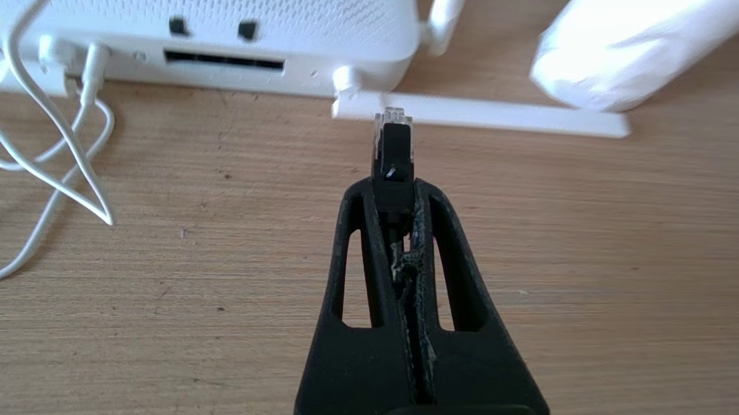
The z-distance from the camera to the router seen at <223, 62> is 22.8 cm.
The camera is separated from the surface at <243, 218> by 21.7 cm.
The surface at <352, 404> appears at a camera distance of 6.8 cm.
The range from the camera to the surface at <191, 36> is 20.9 cm.
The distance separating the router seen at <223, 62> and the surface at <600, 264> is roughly 23.1 cm.
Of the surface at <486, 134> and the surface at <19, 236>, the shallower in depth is the surface at <19, 236>.
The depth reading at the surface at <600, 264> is 25.3 cm.
